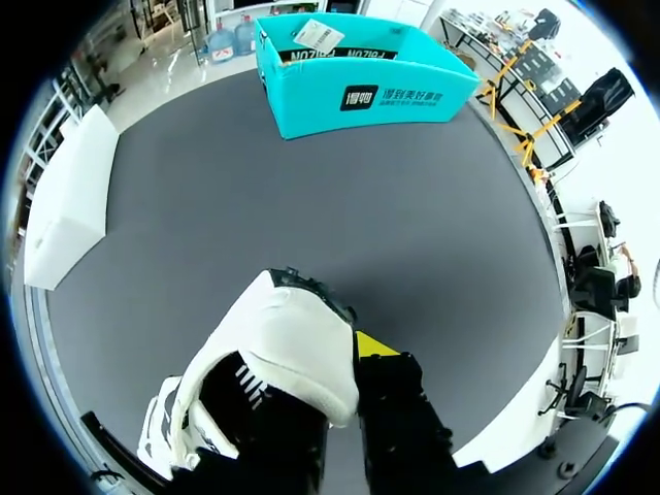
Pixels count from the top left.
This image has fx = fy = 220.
(1) What distance is the teal box at pixel (362, 76) from the camera at?
Solution: The distance from the camera to the teal box at pixel (362, 76) is 9 inches.
(2) What distance separates the spot at pixel (340, 131) from the camera?
Solution: The spot at pixel (340, 131) lies at roughly 14 inches from the camera.
(3) Quick one: the spot at pixel (505, 364) or the spot at pixel (222, 240), which is farther out from the camera?
Solution: Of the spot at pixel (222, 240) and the spot at pixel (505, 364), the more remote from the camera is the spot at pixel (505, 364).
(4) Checking: how far is the spot at pixel (221, 135) from my camera right now?
Solution: In this image, the depth of the spot at pixel (221, 135) is roughly 12 inches.
